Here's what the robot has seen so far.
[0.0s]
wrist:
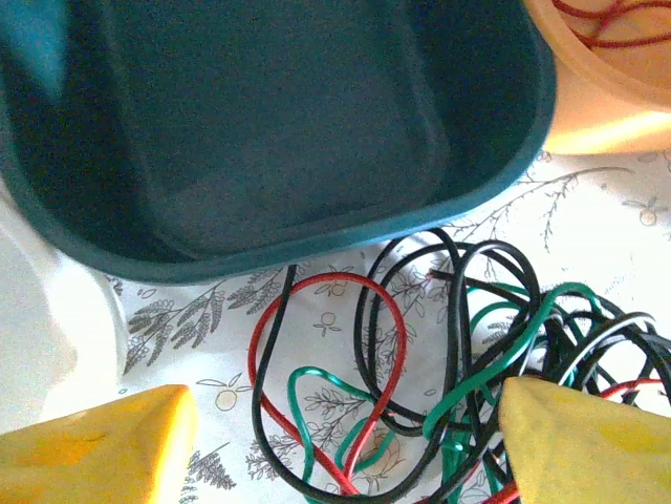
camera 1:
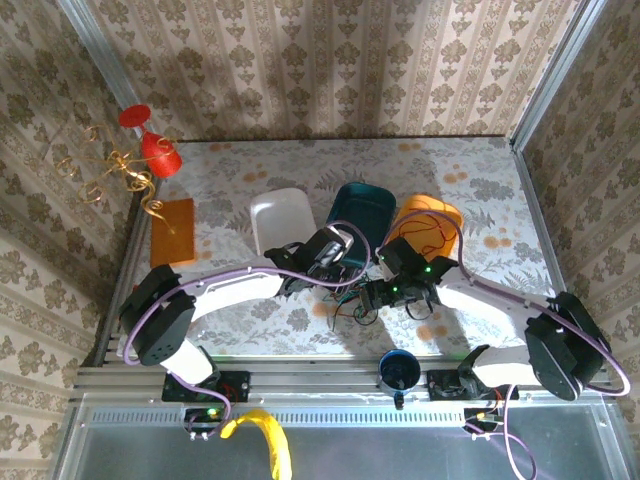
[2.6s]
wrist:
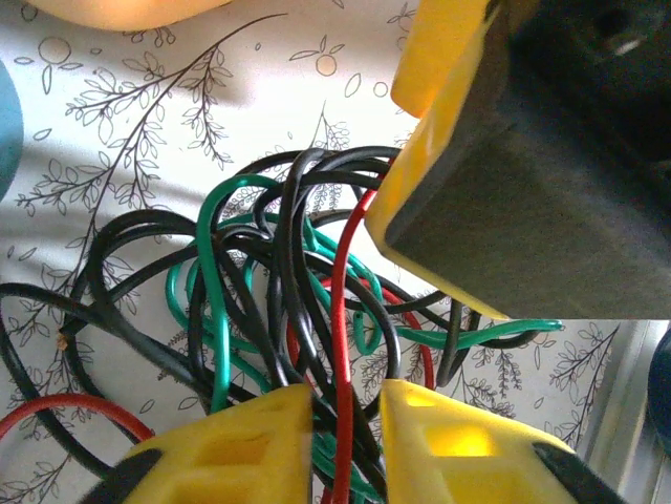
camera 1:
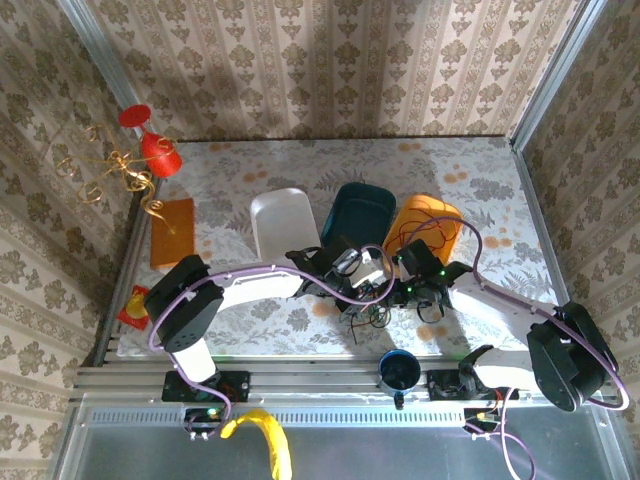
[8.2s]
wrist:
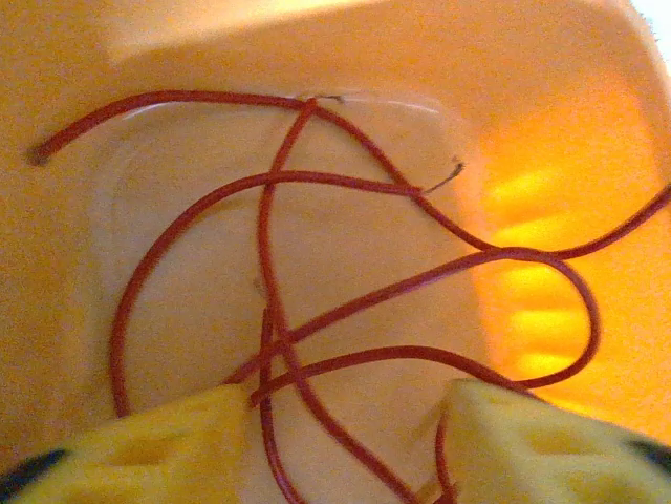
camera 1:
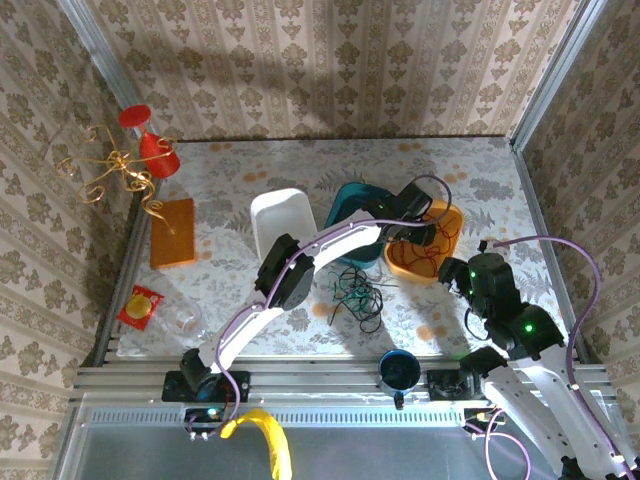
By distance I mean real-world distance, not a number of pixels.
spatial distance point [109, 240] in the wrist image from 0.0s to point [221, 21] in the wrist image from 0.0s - 124 mm.
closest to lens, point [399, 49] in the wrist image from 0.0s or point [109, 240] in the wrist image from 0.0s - Point [109, 240] in the wrist image from 0.0s.
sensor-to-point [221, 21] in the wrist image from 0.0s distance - 188 mm.
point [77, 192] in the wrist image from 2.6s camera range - 127 mm.
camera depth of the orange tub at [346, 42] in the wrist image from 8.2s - 114 mm.
